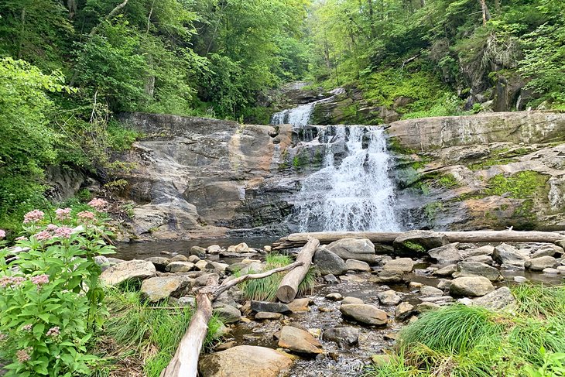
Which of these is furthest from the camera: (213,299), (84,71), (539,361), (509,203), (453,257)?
(84,71)

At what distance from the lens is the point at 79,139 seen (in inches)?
451

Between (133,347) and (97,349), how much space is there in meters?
0.29

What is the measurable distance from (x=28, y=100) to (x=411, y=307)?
369 inches

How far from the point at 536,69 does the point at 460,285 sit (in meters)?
11.4

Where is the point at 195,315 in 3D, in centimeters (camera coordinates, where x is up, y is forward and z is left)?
(-132, 334, 91)

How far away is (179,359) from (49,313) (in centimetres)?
102

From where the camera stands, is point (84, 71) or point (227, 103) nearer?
point (84, 71)

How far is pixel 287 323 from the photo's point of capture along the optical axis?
4.07 m

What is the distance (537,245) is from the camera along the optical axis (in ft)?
25.3

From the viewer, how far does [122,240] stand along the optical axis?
10672 mm

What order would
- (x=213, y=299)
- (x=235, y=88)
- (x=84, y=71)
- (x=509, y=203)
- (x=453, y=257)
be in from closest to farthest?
(x=213, y=299) → (x=453, y=257) → (x=509, y=203) → (x=84, y=71) → (x=235, y=88)

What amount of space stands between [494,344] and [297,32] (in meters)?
30.1

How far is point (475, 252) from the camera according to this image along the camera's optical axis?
23.9ft

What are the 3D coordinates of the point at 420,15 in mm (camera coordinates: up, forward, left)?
(10477, 19453, -8386)

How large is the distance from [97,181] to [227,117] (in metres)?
9.54

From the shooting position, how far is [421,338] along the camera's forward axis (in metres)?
2.96

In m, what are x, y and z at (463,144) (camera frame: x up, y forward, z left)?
(1.67, 12.10, -6.82)

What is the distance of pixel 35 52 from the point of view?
38.4 ft

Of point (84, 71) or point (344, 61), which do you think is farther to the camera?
point (344, 61)

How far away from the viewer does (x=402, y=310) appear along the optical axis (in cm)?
418

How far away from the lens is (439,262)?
7008 millimetres

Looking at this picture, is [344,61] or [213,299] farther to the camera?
[344,61]
